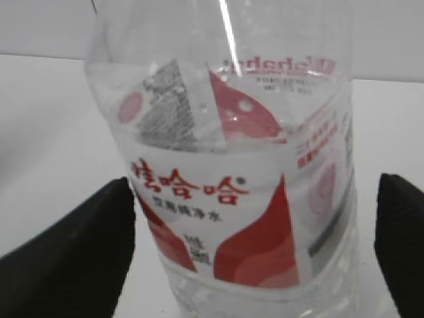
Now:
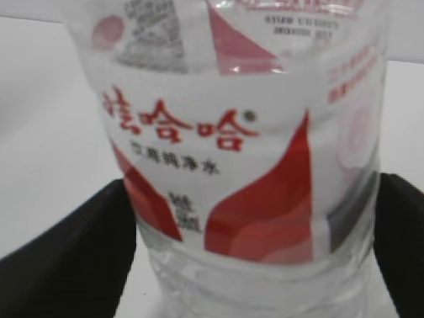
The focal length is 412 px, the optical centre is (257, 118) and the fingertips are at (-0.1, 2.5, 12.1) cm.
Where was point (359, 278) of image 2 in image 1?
[347, 291]
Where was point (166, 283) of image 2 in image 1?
[185, 305]
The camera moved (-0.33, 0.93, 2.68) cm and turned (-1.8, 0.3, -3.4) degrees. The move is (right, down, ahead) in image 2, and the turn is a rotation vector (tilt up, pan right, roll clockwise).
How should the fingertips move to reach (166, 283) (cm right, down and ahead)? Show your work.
In image 1: (185, 305)
Lens distortion: small
With the camera's turn undone = (185, 305) rotated by (1.8, -0.3, 3.4) degrees = (173, 285)
Disparity in x = 173 - 166 = 7 px, too small to triangulate
Depth ~ 11.7 cm
Right of the camera = (x - centre x) * depth / focal length = (166 - 257) * 11.7 / 412 = -2.6 cm
Down from the camera = (y - centre y) * depth / focal length = (283 - 118) * 11.7 / 412 = 4.7 cm
From the fingertips = (right, down, depth) - fingertips = (-2.6, 4.7, 11.7) - (-0.1, 2.5, 12.1) = (-2.5, 2.2, -0.4) cm
If I closed now, would that point be between the fingertips? maybe
